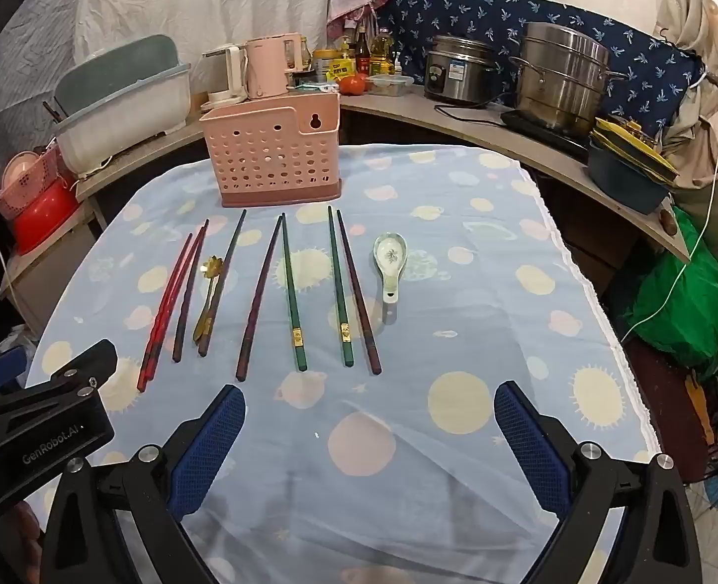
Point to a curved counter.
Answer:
(469, 117)

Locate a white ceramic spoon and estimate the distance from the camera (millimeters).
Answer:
[390,264], 331 millimeters

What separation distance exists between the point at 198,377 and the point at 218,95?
950 millimetres

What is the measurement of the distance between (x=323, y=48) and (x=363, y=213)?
118.5 cm

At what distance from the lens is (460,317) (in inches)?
10.82

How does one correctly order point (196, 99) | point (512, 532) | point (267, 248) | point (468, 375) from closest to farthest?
point (512, 532), point (468, 375), point (267, 248), point (196, 99)

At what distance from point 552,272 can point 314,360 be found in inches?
11.13

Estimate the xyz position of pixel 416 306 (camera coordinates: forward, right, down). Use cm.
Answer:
(28.9, 5.4, 1.3)

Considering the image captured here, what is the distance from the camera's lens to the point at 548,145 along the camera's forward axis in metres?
0.668

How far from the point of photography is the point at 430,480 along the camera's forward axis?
17.7cm

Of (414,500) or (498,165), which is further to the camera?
(498,165)

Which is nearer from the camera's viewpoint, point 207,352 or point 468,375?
point 468,375

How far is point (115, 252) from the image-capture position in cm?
37.2

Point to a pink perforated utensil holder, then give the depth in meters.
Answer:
(273, 159), 0.375 meters

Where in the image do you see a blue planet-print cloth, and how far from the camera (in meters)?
[469, 316], 0.274 meters

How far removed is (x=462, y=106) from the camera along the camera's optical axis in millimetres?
889

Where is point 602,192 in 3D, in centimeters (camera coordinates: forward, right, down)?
(49.3, 52.7, -22.5)

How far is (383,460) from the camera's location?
0.190 m

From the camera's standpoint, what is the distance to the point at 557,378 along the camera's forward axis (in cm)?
21.9

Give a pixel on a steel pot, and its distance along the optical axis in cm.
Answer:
(563, 75), 51.7 cm

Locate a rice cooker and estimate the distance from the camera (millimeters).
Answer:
(461, 70), 787 millimeters

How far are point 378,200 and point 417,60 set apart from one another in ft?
4.112

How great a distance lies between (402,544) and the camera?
5.78 inches
